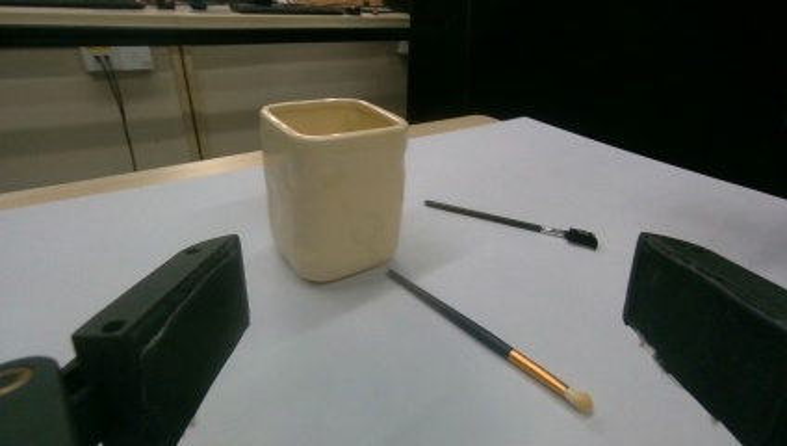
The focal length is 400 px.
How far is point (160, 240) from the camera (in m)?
0.32
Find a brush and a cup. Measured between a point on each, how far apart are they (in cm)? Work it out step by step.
Brush: at (578, 398), depth ≈ 21.1 cm
Cup: at (331, 140), depth ≈ 23.1 cm
Offset across the image ≈ 19.3 cm
Depth offset = 23.1 - 21.1 = 2.0 cm
Total distance = sqrt(offset across the image^2 + depth offset^2) = sqrt(19.3^2 + 2.0^2) = 19.4 cm
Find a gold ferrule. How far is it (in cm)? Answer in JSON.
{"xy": [526, 365], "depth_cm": 23.2}
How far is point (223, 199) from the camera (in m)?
0.39
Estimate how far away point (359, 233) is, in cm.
27.4
